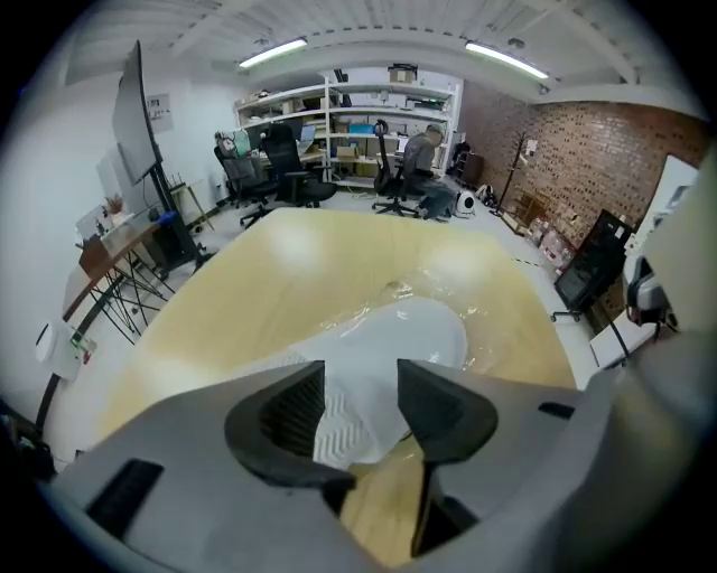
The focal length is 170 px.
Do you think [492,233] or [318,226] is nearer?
[318,226]

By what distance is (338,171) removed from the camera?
3.071 metres

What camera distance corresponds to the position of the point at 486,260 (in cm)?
28.7

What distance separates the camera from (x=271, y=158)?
4.175ft

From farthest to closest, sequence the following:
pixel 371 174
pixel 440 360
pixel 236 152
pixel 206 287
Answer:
pixel 371 174
pixel 236 152
pixel 206 287
pixel 440 360

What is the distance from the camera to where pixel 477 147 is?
12.876 ft

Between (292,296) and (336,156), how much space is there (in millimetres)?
3248

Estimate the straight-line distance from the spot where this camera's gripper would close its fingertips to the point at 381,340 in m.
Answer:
0.063

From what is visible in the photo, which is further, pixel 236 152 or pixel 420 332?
pixel 236 152

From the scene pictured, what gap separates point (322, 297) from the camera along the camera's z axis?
0.694ft

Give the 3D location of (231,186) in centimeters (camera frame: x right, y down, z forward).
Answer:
(-145.3, -107.5, 149.2)

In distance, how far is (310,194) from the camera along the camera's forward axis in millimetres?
1542

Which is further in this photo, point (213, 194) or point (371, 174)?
point (371, 174)

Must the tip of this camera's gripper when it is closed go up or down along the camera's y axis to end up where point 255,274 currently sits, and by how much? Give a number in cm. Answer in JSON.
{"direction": "up", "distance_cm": 6.3}

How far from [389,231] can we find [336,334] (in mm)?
251

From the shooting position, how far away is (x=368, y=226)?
357 millimetres

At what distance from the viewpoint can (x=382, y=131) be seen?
146.6 cm

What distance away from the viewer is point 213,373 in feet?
0.420

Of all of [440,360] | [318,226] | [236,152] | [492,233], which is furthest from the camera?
[492,233]

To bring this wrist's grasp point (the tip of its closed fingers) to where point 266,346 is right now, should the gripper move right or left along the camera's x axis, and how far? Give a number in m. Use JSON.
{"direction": "left", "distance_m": 0.107}

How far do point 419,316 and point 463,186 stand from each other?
6.077 metres

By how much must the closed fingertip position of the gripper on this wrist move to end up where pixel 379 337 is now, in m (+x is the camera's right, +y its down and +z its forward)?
(0.013, 0.007, 0.064)

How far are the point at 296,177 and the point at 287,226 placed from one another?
1311 mm

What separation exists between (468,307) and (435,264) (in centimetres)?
9.2

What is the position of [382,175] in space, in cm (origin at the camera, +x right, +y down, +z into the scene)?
(26.2, -122.0, 174.9)

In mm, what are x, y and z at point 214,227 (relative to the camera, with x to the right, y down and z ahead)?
(-2162, -795, 2000)

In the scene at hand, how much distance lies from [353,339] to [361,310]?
0.039 m
